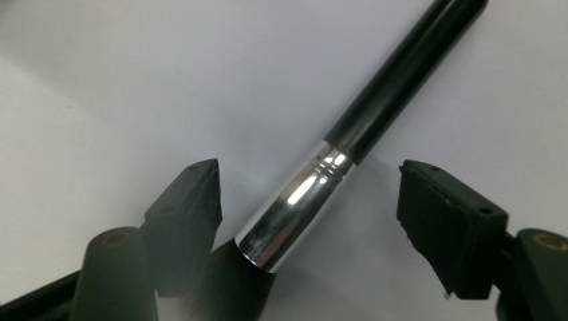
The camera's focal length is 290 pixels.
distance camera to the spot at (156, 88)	12.2 cm
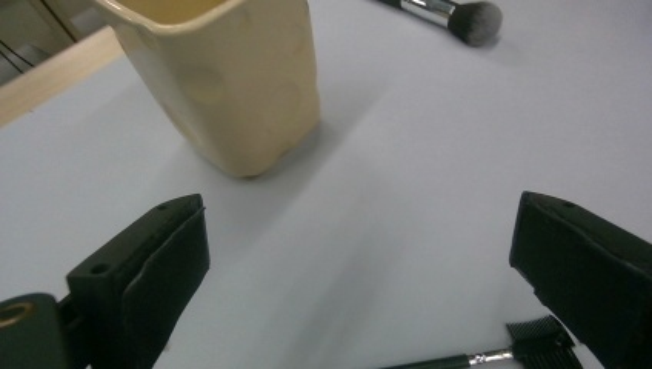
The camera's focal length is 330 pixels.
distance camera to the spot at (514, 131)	22.6 cm
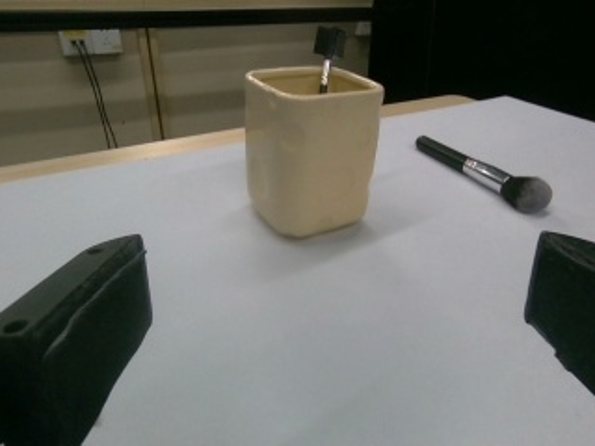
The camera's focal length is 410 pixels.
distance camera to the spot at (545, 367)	21.5 cm
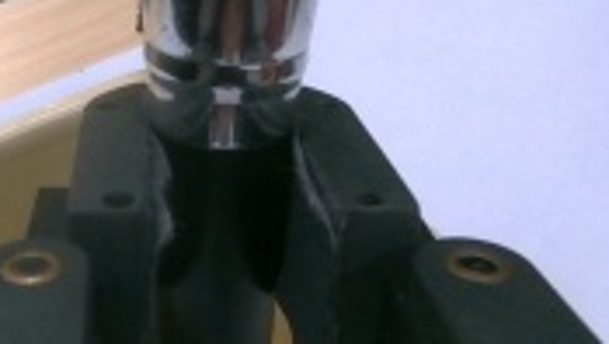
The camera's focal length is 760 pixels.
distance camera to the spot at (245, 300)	9.7 cm
